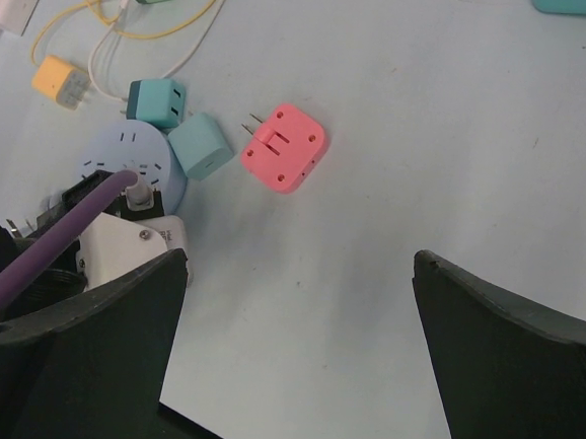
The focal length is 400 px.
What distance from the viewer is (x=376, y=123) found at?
0.31 meters

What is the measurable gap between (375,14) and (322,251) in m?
0.20

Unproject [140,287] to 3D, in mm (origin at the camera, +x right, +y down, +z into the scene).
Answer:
(-42, 19, 109)

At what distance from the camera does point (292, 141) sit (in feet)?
1.04

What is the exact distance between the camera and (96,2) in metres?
0.44

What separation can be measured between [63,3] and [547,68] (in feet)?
1.65

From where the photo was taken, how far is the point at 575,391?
0.06 meters

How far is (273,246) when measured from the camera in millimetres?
325

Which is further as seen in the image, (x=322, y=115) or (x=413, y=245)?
(x=322, y=115)

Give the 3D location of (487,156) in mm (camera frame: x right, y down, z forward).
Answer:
(140, -45, 281)

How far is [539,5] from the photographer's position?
0.901ft

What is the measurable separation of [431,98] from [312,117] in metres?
0.10

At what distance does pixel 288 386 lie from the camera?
0.996 feet

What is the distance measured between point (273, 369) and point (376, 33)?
0.28 meters

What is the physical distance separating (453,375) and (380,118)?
0.24 meters

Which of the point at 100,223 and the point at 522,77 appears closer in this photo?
the point at 100,223

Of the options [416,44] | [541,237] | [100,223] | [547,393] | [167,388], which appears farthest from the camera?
[167,388]

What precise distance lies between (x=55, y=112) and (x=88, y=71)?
0.236 ft

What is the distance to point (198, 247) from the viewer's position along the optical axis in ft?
1.14

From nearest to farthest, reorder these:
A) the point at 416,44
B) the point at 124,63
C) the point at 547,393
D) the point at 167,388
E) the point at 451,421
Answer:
the point at 547,393
the point at 451,421
the point at 416,44
the point at 167,388
the point at 124,63

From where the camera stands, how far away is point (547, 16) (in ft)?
0.92

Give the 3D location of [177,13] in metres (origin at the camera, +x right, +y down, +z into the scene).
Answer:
(-0.116, -0.208, 0.397)
